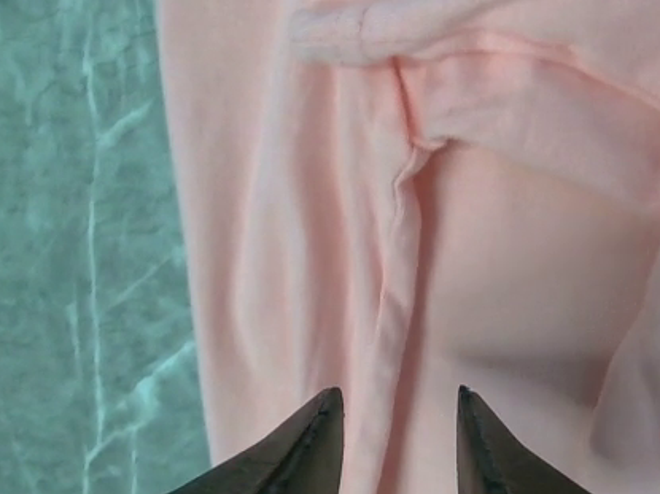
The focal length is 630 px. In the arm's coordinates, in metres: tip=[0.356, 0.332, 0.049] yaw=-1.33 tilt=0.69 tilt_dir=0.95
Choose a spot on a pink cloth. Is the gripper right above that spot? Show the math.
Pink cloth: pixel (595, 188)
Where the gripper would land: (442, 368)
Gap right in the picture ≈ 0.039 m
Gap up in the picture ≈ 0.052 m
Picture right, in the arm's axes = (cos(yaw), sin(yaw)) = (cos(-1.33), sin(-1.33)) = (0.238, -0.971)
Picture up, in the arm's axes = (-sin(yaw), cos(yaw)) = (0.971, 0.238)
Move = gap right × picture right + gap up × picture up = 0.039 × (0.238, -0.971) + 0.052 × (0.971, 0.238) = (0.060, -0.025) m
Goal = tip + move = (0.356, 0.332) + (0.060, -0.025) = (0.416, 0.307) m
Length of the move = √(0.060² + (-0.025)²) = 0.065 m
Lined up (within 0.02 m)? 0.065 ≥ 0.02, so no
